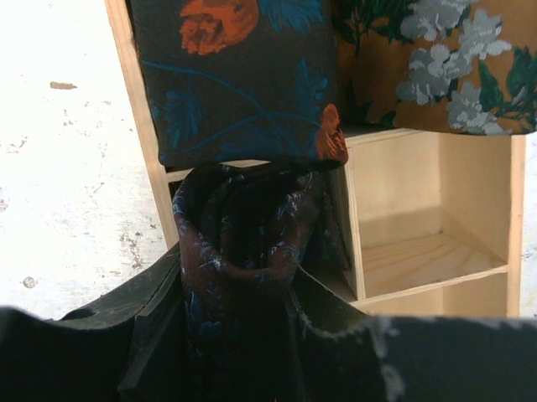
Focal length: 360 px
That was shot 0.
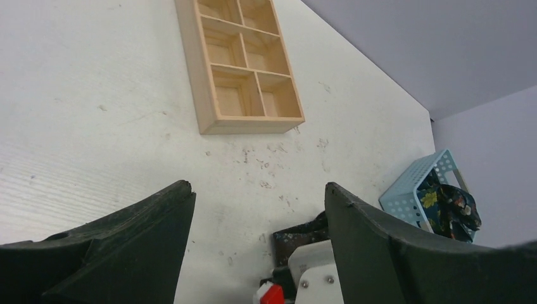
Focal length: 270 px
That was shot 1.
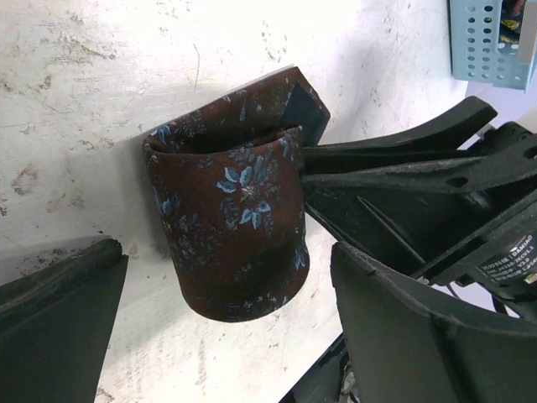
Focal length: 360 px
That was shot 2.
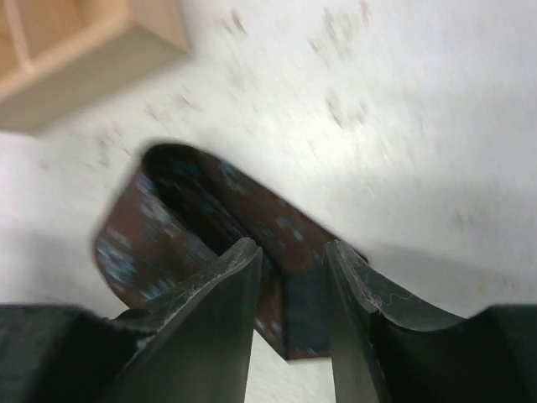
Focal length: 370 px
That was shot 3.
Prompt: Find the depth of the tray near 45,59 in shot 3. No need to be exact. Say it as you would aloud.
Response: twenty-two centimetres

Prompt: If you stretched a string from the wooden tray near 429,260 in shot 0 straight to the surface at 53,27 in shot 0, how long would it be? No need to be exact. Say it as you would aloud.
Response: twenty-two centimetres

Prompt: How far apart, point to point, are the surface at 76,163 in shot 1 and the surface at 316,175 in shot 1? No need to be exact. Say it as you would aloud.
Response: thirty-six centimetres

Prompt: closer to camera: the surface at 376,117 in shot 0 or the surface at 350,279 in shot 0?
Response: the surface at 376,117 in shot 0

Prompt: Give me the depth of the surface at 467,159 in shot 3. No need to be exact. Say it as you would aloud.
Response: eighteen centimetres

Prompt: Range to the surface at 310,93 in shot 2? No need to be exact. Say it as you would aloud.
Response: twenty-three centimetres

